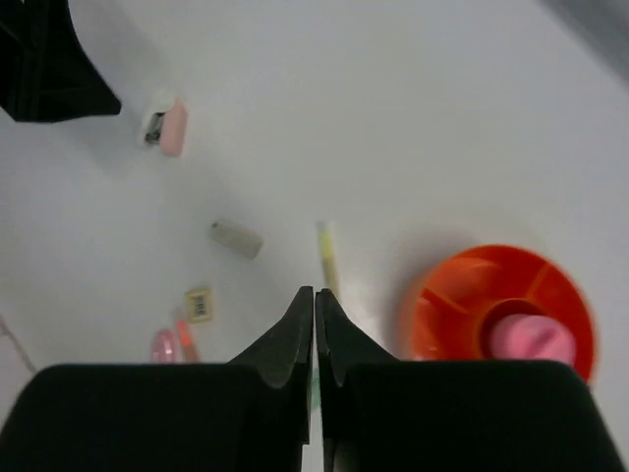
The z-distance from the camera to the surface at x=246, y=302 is 40 cm.
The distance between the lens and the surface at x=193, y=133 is 43 cm.
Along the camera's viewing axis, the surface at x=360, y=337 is 10 cm out.
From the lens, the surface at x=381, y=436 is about 3 cm away.
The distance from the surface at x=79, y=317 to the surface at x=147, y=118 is 22 cm.
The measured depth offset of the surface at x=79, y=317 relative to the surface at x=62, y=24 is 15 cm.
